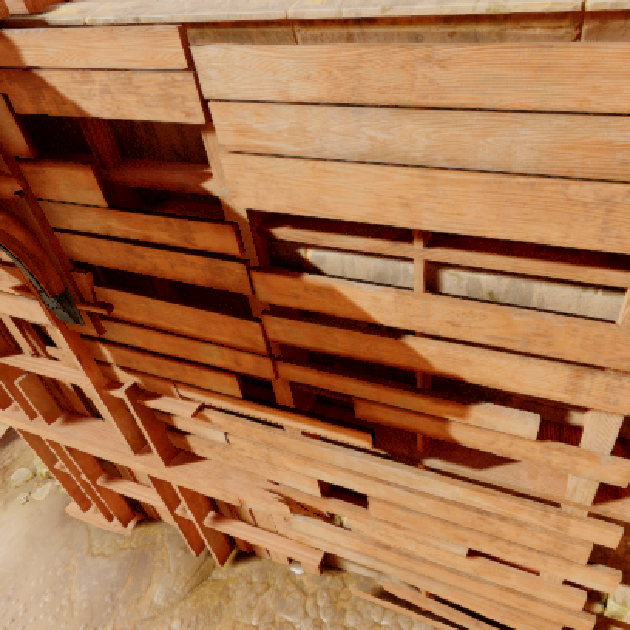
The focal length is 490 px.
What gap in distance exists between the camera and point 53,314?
11.0 feet

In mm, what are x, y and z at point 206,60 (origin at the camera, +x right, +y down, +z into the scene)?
(-366, -888, 1873)

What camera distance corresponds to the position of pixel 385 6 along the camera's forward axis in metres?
1.70

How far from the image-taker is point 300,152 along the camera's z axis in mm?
1895

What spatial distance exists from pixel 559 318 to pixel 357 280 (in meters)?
1.03

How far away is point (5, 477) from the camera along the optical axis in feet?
23.9

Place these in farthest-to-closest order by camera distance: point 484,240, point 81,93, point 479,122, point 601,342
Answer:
point 81,93
point 484,240
point 601,342
point 479,122

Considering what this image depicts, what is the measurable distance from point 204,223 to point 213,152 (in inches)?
13.2

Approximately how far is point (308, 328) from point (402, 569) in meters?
2.21

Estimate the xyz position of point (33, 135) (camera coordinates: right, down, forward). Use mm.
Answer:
(-1518, -974, 3019)

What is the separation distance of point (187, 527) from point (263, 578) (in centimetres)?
89

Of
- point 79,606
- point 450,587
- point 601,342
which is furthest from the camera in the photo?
point 79,606

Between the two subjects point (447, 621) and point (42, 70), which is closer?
point (42, 70)

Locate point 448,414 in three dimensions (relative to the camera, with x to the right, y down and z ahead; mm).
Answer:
(661, 491, 2324)

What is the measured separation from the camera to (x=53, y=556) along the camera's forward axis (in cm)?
569

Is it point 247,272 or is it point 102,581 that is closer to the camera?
point 247,272

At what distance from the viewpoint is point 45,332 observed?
14.1 ft

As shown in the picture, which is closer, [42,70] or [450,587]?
[42,70]

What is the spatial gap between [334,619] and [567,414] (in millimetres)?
3042

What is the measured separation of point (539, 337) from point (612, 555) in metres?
1.84

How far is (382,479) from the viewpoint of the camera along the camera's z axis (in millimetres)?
2968

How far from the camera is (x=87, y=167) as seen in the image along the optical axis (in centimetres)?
250

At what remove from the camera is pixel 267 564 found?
15.7ft
